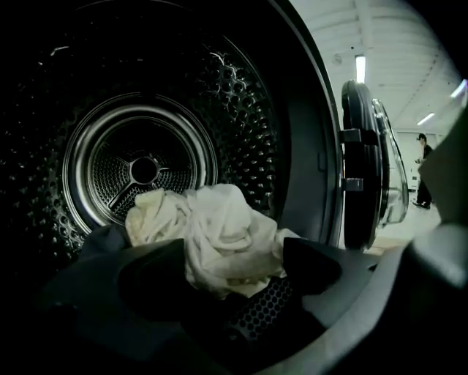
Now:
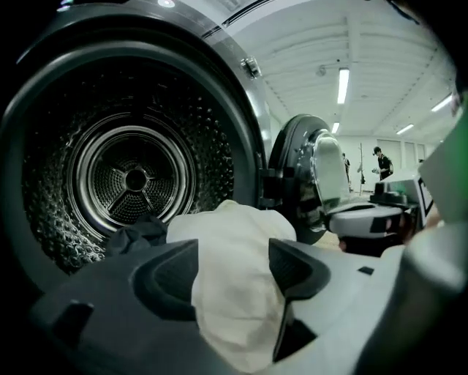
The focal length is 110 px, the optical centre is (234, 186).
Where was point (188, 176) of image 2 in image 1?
[208, 167]
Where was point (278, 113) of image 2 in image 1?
hidden
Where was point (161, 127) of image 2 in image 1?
[176, 108]
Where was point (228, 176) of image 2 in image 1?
[265, 161]
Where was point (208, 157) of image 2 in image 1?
[236, 139]
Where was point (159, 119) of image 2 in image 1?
[173, 98]
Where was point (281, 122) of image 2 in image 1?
hidden
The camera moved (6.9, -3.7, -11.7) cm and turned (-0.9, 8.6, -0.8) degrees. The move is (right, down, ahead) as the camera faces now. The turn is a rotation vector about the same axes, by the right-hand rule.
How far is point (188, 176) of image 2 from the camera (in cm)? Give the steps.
Same point in image 1: (208, 167)
Lens distortion: small
With the camera's turn undone = (208, 167) rotated by (0.9, -8.6, 0.8) degrees = (190, 164)
Shift in y = 164 - 176 = -12 px
Pixels from centre = 164 - 186 = -22 px
Depth = (focal length · move down - pixels from centre · move ahead) / shift = (110 · (-3.7) - (-22) · (-11.7)) / (-12) = (-407 - 257.4) / (-12) = -664.4 / (-12) = 55.4 cm
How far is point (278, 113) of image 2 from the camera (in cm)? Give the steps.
Same point in image 1: hidden, so can't triangulate
Depth by eye ≈ 286.3 cm
